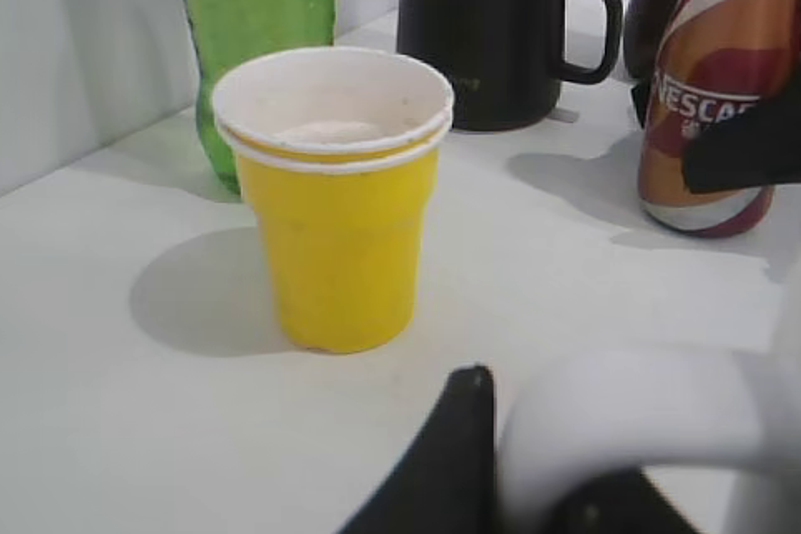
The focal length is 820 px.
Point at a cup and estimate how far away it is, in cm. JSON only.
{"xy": [336, 130], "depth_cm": 28.3}
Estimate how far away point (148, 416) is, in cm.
24.5
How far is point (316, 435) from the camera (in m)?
0.24
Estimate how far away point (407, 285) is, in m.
0.28
